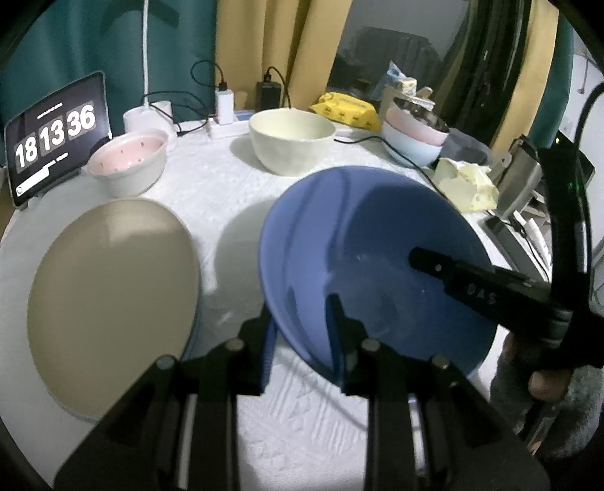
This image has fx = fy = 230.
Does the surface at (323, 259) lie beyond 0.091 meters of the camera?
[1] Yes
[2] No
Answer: [1]
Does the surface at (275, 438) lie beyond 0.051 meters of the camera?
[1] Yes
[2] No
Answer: [1]
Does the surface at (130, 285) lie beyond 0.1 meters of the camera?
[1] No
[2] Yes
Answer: [2]
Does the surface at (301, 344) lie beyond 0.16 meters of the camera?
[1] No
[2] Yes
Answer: [1]
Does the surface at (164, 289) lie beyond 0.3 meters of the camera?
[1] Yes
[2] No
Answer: [2]
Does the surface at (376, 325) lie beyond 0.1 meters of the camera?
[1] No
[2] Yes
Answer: [2]
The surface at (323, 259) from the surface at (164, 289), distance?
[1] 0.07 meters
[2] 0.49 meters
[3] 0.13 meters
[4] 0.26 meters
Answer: [3]
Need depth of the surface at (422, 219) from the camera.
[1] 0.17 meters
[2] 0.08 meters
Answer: [1]
